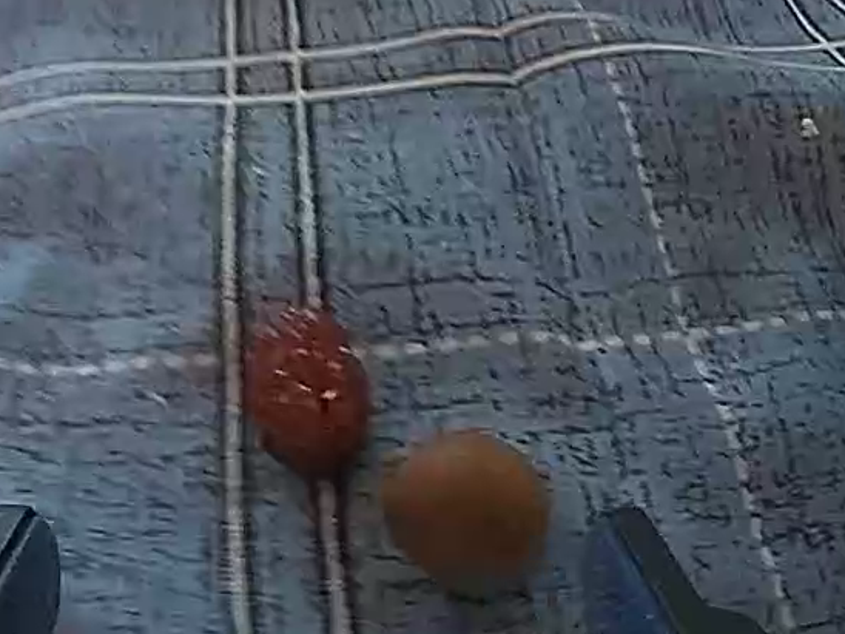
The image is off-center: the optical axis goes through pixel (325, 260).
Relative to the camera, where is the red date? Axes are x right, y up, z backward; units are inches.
(-0.1, -0.9, -5.9)
